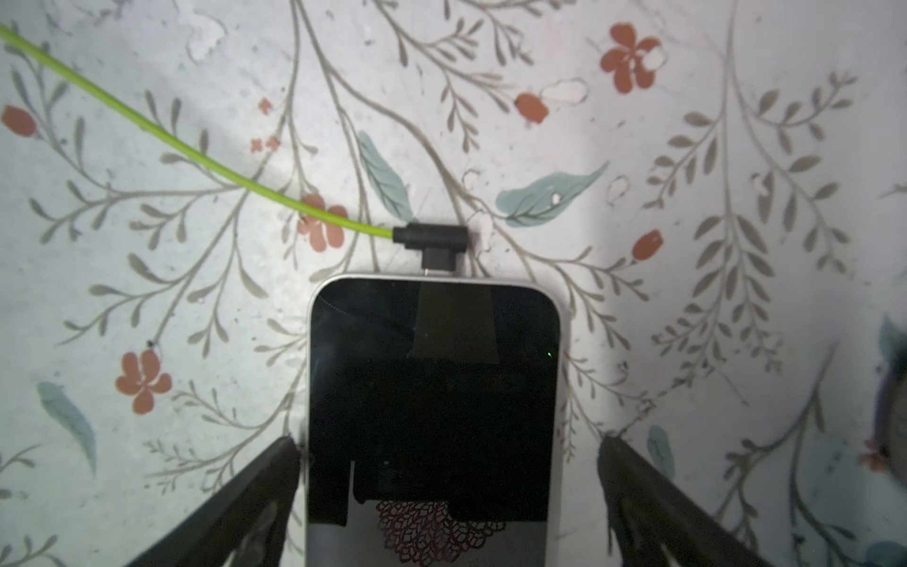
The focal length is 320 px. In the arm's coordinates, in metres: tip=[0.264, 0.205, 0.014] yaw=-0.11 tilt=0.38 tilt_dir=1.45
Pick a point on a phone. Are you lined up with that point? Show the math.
Phone: at (432, 418)
Spot straight below the gripper: (452, 455)
Gap right in the picture ≈ -0.005 m
Gap up in the picture ≈ 0.010 m
Picture right, in the arm's axes = (cos(yaw), sin(yaw)) = (cos(-0.11), sin(-0.11)) = (0.994, -0.110)
Picture up, in the arm's axes = (-sin(yaw), cos(yaw)) = (0.110, 0.994)
Move = gap right * picture right + gap up * picture up = -0.005 * (0.994, -0.110) + 0.010 * (0.110, 0.994) = (-0.004, 0.010) m
Goal = tip + move = (0.264, 0.205) + (-0.004, 0.010) = (0.260, 0.215) m
Distance to move = sqrt((-0.004)^2 + 0.010^2) = 0.011 m
Lined up (within 0.02 m)? 0.011 < 0.02, so yes
